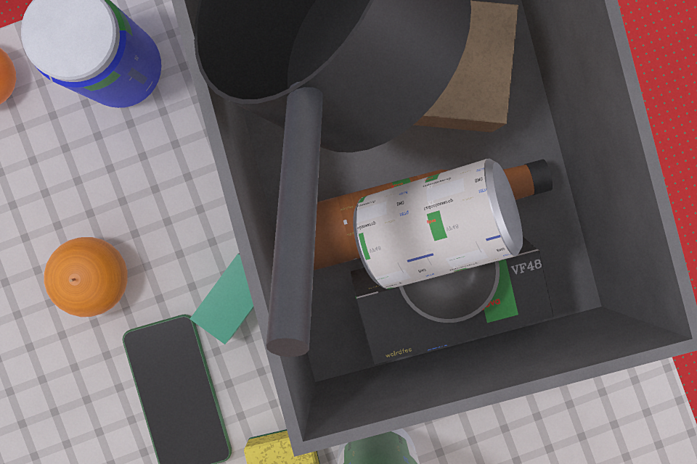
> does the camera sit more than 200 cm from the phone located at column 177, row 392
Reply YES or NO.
NO.
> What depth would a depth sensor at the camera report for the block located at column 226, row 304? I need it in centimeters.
77.7
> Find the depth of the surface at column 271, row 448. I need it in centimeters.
78.4
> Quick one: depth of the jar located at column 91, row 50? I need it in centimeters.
66.2
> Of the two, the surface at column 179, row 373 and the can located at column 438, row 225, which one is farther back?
surface at column 179, row 373
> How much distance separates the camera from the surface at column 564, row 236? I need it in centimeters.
81.5
